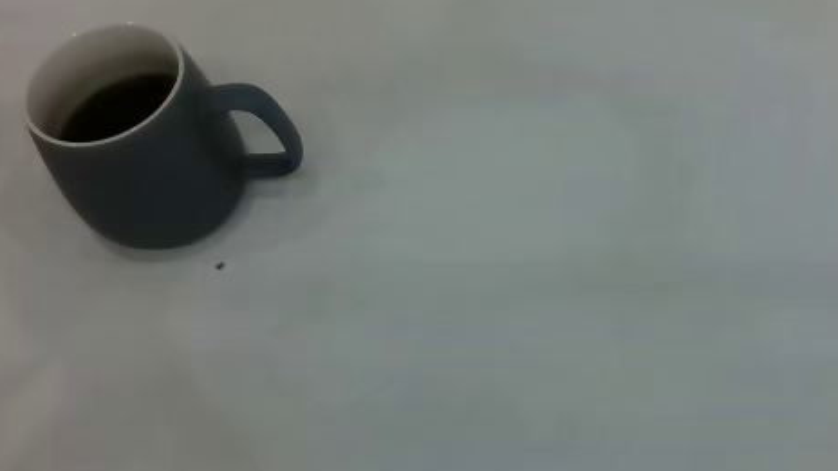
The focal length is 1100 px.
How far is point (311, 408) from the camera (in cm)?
54.5
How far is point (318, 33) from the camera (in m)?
0.675
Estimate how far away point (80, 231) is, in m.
0.609
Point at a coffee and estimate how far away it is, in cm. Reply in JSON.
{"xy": [127, 103], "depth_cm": 59.5}
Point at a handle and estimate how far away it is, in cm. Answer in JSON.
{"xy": [232, 96], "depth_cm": 56.1}
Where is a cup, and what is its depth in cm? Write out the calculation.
Pixel: (154, 184)
Edges: (64, 193), (208, 84)
Size in pixels = √((208 − 64)² + (193 − 84)²) = 181 px
Real size ≈ 9.3 cm
Distance = focal length × real size ÷ size in pixels = 1100 × 9.3 ÷ 181 = 56.5 cm
